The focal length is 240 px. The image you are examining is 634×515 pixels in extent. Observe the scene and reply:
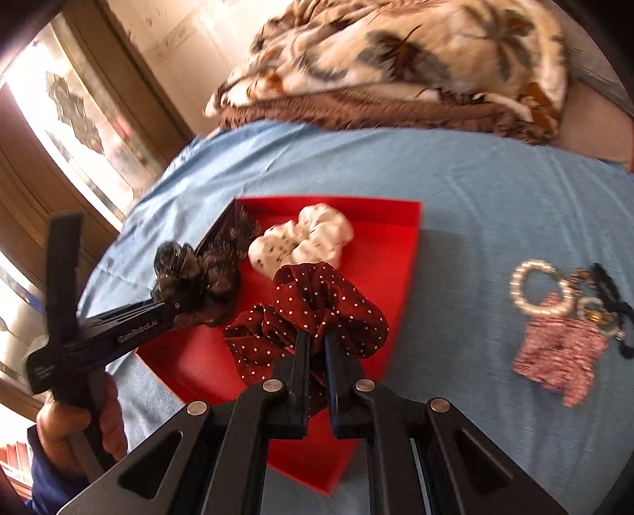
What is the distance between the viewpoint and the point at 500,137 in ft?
0.87

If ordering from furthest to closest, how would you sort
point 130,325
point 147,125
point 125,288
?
point 147,125 > point 125,288 > point 130,325

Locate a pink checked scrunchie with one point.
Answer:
[559, 357]

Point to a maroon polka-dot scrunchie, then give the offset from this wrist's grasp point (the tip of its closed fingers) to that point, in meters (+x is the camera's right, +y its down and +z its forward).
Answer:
[317, 301], offset (0.001, -0.021, 0.003)

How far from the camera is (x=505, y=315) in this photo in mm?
148

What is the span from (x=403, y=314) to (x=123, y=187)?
1.14m

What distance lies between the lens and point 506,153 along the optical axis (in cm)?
23.9

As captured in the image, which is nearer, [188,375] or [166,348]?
[188,375]

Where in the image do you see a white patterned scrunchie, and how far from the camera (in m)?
(305, 238), 0.223 m

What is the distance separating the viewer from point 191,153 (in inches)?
22.63

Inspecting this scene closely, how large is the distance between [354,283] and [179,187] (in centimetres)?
52.3

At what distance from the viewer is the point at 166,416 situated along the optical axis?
0.605ft

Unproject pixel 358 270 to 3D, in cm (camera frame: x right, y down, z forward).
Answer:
(4.0, -0.2, 21.6)

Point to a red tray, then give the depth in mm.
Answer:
[396,238], 221 mm

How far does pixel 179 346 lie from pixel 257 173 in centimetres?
30.7

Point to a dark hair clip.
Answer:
(610, 305)

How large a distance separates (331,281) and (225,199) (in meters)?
0.32

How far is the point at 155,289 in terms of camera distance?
18.5cm

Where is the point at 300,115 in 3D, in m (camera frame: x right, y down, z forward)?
(-0.027, -0.332, 0.434)

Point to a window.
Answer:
[71, 119]

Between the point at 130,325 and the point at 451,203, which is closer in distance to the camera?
the point at 130,325

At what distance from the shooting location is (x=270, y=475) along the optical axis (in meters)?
0.14

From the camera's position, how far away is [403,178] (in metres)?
0.27
